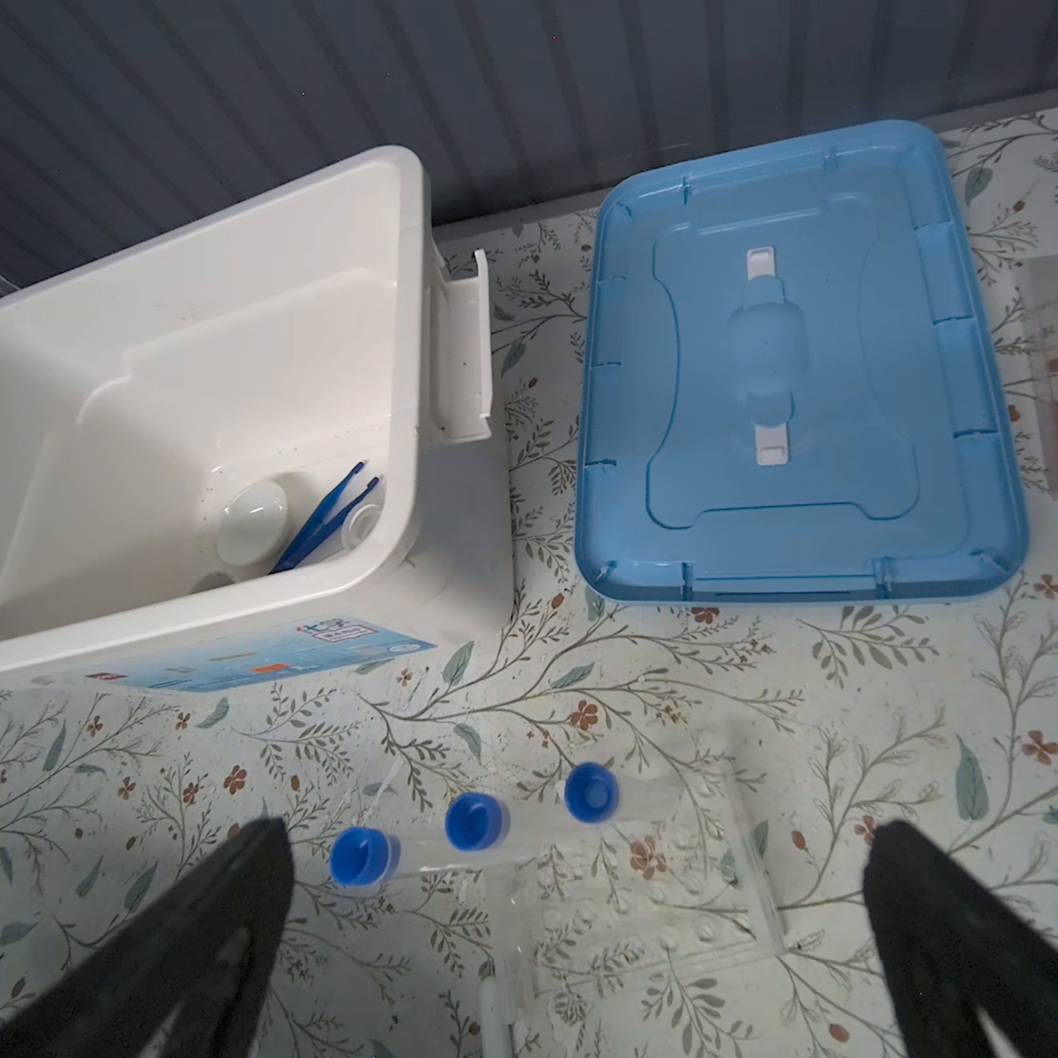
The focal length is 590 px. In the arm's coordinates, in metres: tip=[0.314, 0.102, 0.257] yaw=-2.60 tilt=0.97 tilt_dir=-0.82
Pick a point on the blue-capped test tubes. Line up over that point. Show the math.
Blue-capped test tubes: at (470, 820)
Where the gripper would land: (705, 842)
Offset right in the picture: about -0.058 m
Offset up in the picture: about 0.007 m
Picture right, in the arm's axes = (cos(yaw), sin(yaw)) = (cos(-2.60), sin(-2.60)) = (-0.857, -0.516)
Picture up, in the arm's axes = (-sin(yaw), cos(yaw)) = (0.516, -0.857)
Move = offset right * picture right + offset up * picture up = -0.058 * (-0.857, -0.516) + 0.007 * (0.516, -0.857) = (0.053, 0.024) m
New position = tip + move = (0.314, 0.102) + (0.053, 0.024) = (0.367, 0.126) m
Distance to move = sqrt(0.053^2 + 0.024^2) = 0.058 m
Lined up before moving (within 0.02 m)? 0.058 >= 0.02, so no
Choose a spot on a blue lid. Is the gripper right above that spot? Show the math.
Blue lid: at (789, 368)
Where the gripper would land: (705, 842)
Offset right in the picture: about 0.080 m
Offset up in the picture: about 0.257 m
Picture right, in the arm's axes = (cos(yaw), sin(yaw)) = (cos(-2.60), sin(-2.60)) = (-0.857, -0.516)
Picture up, in the arm's axes = (-sin(yaw), cos(yaw)) = (0.516, -0.857)
Move = offset right * picture right + offset up * picture up = 0.080 * (-0.857, -0.516) + 0.257 * (0.516, -0.857) = (0.064, -0.262) m
New position = tip + move = (0.314, 0.102) + (0.064, -0.262) = (0.378, -0.160) m
Distance to move = sqrt(0.064^2 + (-0.262)^2) = 0.270 m
Lined up (within 0.02 m)? 0.270 >= 0.02, so no
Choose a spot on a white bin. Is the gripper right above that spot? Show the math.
White bin: at (84, 630)
Where the gripper would land: (705, 842)
Offset right in the picture: about -0.231 m
Offset up in the picture: about 0.075 m
Picture right, in the arm's axes = (cos(yaw), sin(yaw)) = (cos(-2.60), sin(-2.60)) = (-0.857, -0.516)
Picture up, in the arm's axes = (-sin(yaw), cos(yaw)) = (0.516, -0.857)
Move = offset right * picture right + offset up * picture up = -0.231 * (-0.857, -0.516) + 0.075 * (0.516, -0.857) = (0.237, 0.055) m
New position = tip + move = (0.314, 0.102) + (0.237, 0.055) = (0.551, 0.157) m
Distance to move = sqrt(0.237^2 + 0.055^2) = 0.243 m
Lined up (within 0.02 m)? 0.243 >= 0.02, so no
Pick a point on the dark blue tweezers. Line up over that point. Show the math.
Dark blue tweezers: at (324, 529)
Where the gripper would land: (705, 842)
Offset right in the picture: about -0.260 m
Offset up in the picture: about 0.195 m
Picture right, in the arm's axes = (cos(yaw), sin(yaw)) = (cos(-2.60), sin(-2.60)) = (-0.857, -0.516)
Picture up, in the arm's axes = (-sin(yaw), cos(yaw)) = (0.516, -0.857)
Move = offset right * picture right + offset up * picture up = -0.260 * (-0.857, -0.516) + 0.195 * (0.516, -0.857) = (0.323, -0.033) m
New position = tip + move = (0.314, 0.102) + (0.323, -0.033) = (0.637, 0.069) m
Distance to move = sqrt(0.323^2 + (-0.033)^2) = 0.325 m
Lined up before moving (within 0.02 m)? 0.325 >= 0.02, so no
